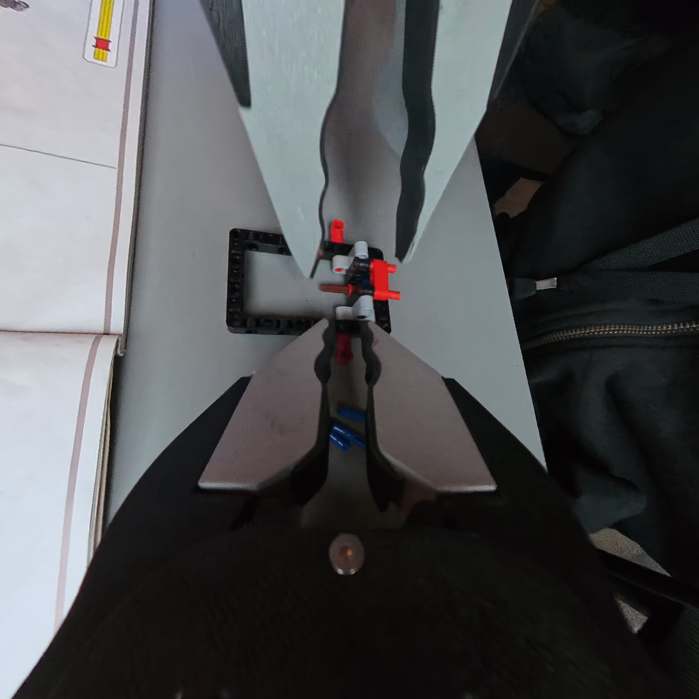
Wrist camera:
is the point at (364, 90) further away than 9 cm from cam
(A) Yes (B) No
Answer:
A
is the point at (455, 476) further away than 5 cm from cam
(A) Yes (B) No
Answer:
A
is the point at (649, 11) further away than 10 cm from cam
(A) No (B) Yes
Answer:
B
